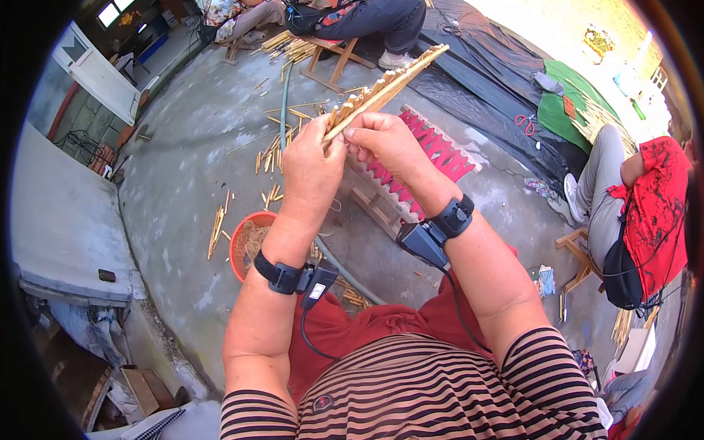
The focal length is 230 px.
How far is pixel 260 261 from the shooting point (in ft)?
0.822

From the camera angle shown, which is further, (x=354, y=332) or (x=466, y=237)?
(x=354, y=332)

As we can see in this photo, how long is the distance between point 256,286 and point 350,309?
559 millimetres

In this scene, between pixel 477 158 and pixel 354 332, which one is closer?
pixel 354 332

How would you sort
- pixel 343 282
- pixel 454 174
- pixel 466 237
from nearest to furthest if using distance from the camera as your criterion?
pixel 466 237
pixel 454 174
pixel 343 282

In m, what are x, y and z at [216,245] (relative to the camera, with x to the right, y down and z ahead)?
(-0.592, 0.112, 0.859)

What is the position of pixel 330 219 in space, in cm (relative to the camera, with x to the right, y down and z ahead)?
(-7.9, -0.2, 82.4)

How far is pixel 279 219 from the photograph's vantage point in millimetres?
255

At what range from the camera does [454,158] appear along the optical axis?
1.747 feet

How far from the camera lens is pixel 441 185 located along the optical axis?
240 mm

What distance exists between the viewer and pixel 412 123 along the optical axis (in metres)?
0.568

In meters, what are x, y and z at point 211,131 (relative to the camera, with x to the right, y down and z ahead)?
(-0.815, -0.506, 1.051)

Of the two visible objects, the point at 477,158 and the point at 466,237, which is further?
the point at 477,158

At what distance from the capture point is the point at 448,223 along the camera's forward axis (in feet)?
0.786

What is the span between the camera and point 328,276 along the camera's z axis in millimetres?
280

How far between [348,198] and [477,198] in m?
0.507

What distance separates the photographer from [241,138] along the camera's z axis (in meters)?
0.996

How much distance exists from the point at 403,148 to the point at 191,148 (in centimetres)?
133.3

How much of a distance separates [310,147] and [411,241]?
0.501ft

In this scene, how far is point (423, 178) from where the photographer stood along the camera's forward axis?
0.790 feet

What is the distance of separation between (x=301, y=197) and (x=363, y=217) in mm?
571

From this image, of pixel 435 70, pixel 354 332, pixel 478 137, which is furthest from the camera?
pixel 435 70

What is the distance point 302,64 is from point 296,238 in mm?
1282
